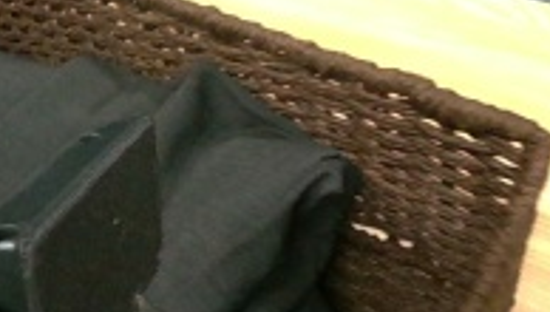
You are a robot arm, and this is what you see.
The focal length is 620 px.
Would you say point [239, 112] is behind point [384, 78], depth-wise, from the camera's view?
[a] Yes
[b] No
a
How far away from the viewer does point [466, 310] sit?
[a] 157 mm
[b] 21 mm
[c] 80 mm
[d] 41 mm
a
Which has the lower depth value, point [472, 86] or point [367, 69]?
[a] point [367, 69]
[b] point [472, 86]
a
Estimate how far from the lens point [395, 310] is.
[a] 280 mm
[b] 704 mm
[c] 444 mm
a
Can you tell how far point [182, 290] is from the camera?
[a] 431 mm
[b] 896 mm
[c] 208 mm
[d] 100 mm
c
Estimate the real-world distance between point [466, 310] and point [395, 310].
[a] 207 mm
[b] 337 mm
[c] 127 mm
c
